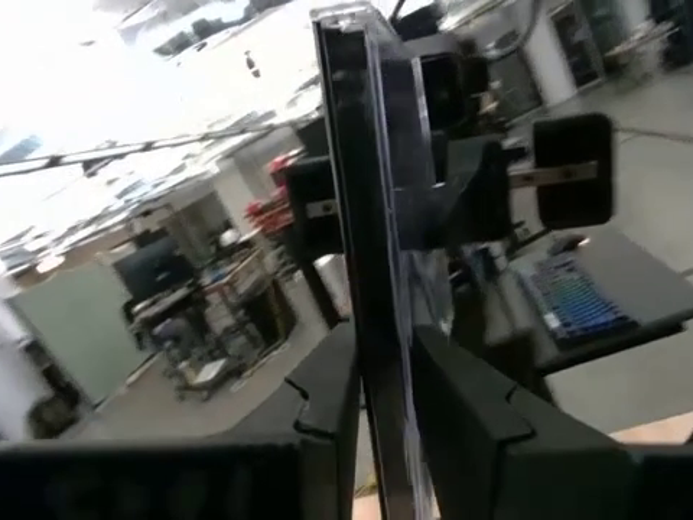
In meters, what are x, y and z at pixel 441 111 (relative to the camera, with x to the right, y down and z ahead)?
(0.058, -0.091, 0.286)

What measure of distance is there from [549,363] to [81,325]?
5.38 meters

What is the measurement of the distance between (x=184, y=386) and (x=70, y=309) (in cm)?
156.0

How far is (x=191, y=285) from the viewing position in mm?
4666

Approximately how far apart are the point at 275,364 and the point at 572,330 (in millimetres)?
3837

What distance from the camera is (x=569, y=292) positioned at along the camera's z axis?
1124mm

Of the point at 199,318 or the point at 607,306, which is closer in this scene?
the point at 607,306

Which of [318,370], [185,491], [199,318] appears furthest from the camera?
[199,318]

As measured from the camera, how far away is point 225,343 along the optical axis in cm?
492.6

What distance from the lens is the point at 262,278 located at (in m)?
5.11

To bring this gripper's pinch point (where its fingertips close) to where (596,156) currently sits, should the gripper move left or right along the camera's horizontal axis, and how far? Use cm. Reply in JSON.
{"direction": "right", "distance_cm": 13.1}

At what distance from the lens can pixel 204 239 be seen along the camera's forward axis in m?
5.36

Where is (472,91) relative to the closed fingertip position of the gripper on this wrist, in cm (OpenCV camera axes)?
(6.4, -12.0, 16.8)

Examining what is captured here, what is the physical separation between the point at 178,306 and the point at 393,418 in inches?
193.36

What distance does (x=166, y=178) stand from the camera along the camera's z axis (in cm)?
527.1

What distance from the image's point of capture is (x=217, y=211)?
5.41 m

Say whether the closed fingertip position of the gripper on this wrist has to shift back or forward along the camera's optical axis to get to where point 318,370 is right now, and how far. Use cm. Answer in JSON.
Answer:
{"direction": "back", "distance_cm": 3.1}

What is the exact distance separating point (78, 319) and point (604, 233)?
17.531ft

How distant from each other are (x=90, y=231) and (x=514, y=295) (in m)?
5.15

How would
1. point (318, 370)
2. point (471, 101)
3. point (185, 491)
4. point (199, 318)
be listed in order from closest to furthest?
1. point (185, 491)
2. point (318, 370)
3. point (471, 101)
4. point (199, 318)

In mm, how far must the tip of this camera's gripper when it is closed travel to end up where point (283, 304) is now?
5155

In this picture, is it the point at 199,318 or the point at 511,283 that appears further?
the point at 199,318

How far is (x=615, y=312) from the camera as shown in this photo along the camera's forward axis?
969mm

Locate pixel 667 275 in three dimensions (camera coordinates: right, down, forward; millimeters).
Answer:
(711, 33, 1024)

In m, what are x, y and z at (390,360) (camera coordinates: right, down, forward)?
(0.009, 0.020, 0.093)

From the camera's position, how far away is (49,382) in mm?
5266

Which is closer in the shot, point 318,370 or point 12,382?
point 318,370
